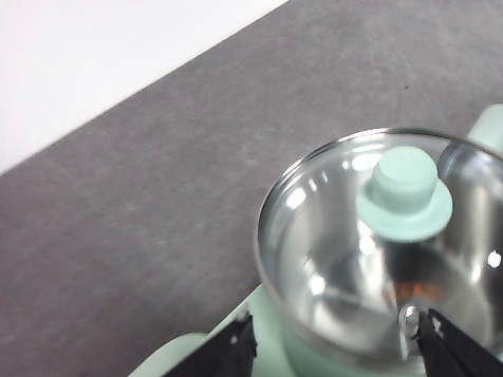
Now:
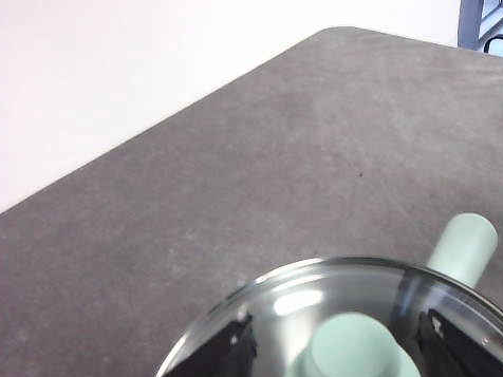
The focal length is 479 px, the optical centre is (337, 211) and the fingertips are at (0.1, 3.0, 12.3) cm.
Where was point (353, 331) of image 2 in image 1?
[408, 156]
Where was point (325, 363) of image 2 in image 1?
[389, 172]
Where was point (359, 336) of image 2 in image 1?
[412, 159]
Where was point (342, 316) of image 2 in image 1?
[401, 148]
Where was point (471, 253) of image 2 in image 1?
[499, 134]
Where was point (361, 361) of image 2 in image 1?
[414, 171]
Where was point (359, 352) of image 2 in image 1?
[412, 166]
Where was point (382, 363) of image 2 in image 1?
[427, 174]
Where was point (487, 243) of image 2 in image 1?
out of view
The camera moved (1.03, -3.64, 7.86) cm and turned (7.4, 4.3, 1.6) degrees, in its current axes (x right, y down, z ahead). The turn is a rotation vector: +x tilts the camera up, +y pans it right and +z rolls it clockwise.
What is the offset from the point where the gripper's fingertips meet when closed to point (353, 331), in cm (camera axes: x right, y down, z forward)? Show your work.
In image 1: (408, 156)
Lens distortion: small
Without the rotation = (408, 156) rotated by (-7.4, -4.3, -1.6) degrees = (371, 217)
Shift in y = 217 - 331 = -114 px
Pixels from centre = 217 - 211 = 6 px
Depth = (focal length * move down - pixels from centre * move ahead) / shift = (479 * (-3.64) - 6 * 7.86) / (-114) = (-1743.56 - 47.16) / (-114) = -1790.72 / (-114) = 15.7 cm
Right of the camera = (x - centre x) * depth / focal length = (353 - 337) * 15.7 / 479 = 0.5 cm
Down from the camera = (y - centre y) * depth / focal length = (331 - 211) * 15.7 / 479 = 3.9 cm
Offset = (right, down, depth) - fingertips = (0.5, 3.9, 15.7) - (0.1, 3.0, 12.3) = (0.4, 0.9, 3.4) cm
Is that point where the fingertips would close? no
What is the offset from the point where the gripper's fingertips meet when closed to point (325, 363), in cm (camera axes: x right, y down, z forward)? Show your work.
In image 1: (389, 172)
Lens distortion: small
Without the rotation = (389, 172) rotated by (-7.4, -4.3, -1.6) degrees = (352, 233)
Shift in y = 233 - 363 = -130 px
Pixels from centre = 233 - 211 = 22 px
Depth = (focal length * move down - pixels from centre * move ahead) / shift = (479 * (-3.64) - 22 * 7.86) / (-130) = (-1743.56 - 172.92) / (-130) = -1916.48 / (-130) = 14.7 cm
Right of the camera = (x - centre x) * depth / focal length = (325 - 337) * 14.7 / 479 = -0.4 cm
Down from the camera = (y - centre y) * depth / focal length = (363 - 211) * 14.7 / 479 = 4.7 cm
Offset = (right, down, depth) - fingertips = (-0.4, 4.7, 14.7) - (0.1, 3.0, 12.3) = (-0.5, 1.7, 2.4) cm
Is that point where the fingertips would close? no
